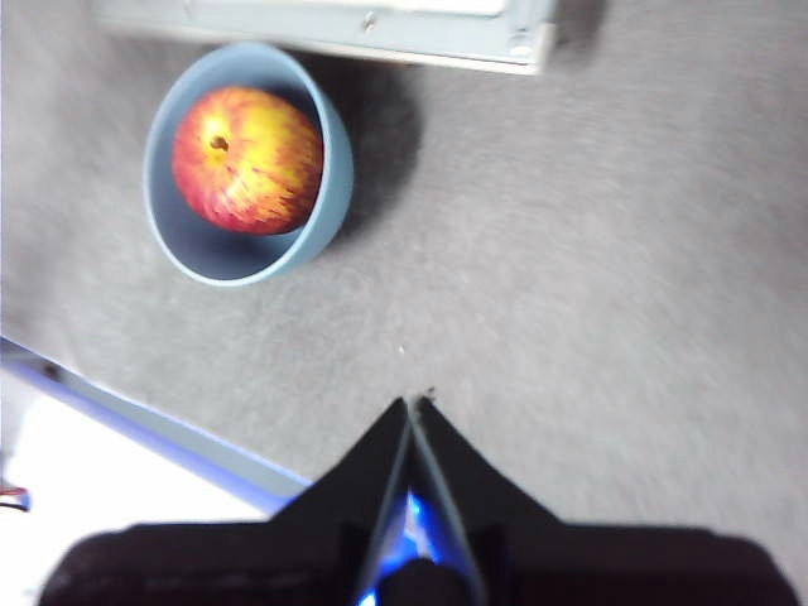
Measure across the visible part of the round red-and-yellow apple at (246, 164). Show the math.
True size ≈ 7.0 cm
Edges: (237, 231), (257, 90)
Size in the image = sqrt((257 - 237)^2 + (231 - 90)^2) = 142 px
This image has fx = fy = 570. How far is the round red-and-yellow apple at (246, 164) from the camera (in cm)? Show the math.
Depth = focal length * true size / size in the image = 570 * 7.0 / 142 = 28.1 cm
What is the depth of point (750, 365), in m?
0.236
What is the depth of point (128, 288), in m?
0.400
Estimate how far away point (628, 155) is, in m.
0.257
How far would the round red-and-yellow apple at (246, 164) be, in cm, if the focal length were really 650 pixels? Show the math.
Depth = focal length * true size / size in the image = 650 * 7.0 / 142 = 32.0 cm
